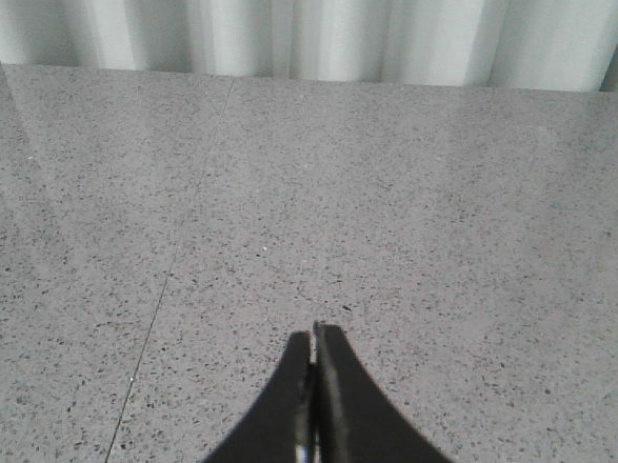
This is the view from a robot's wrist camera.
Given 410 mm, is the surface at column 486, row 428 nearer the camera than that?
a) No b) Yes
b)
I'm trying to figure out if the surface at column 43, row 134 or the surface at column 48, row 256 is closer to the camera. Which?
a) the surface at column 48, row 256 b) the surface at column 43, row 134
a)
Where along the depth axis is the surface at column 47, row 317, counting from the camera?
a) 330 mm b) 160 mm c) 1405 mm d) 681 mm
a)
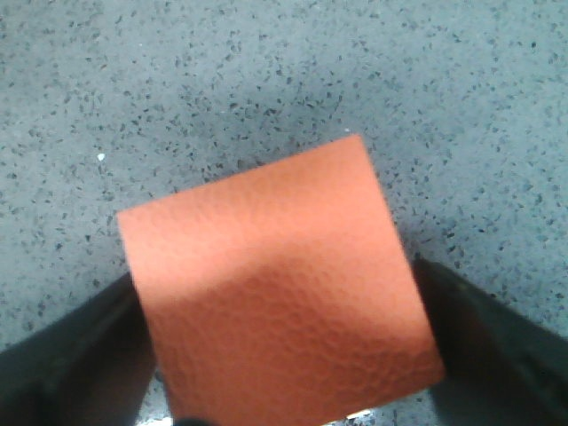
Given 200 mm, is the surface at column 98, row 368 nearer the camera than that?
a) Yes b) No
a)
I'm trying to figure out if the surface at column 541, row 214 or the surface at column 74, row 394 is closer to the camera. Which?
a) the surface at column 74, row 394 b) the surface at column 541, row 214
a)
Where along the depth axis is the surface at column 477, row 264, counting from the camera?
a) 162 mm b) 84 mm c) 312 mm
a)
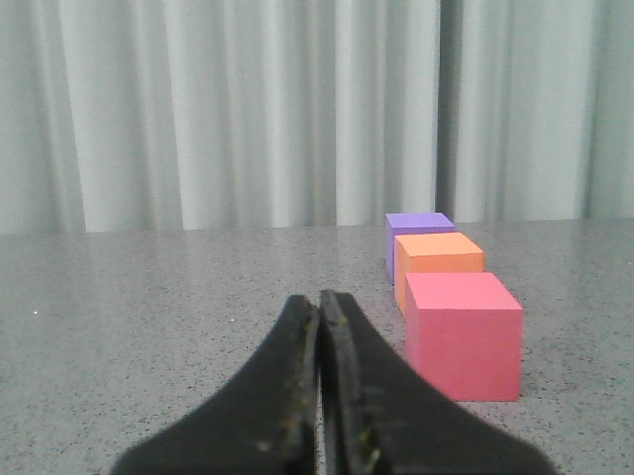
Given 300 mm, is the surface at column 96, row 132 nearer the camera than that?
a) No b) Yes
a)
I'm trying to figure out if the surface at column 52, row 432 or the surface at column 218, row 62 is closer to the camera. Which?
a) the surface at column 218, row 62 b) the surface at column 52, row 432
b)
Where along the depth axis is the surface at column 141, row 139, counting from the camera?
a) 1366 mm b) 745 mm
b)
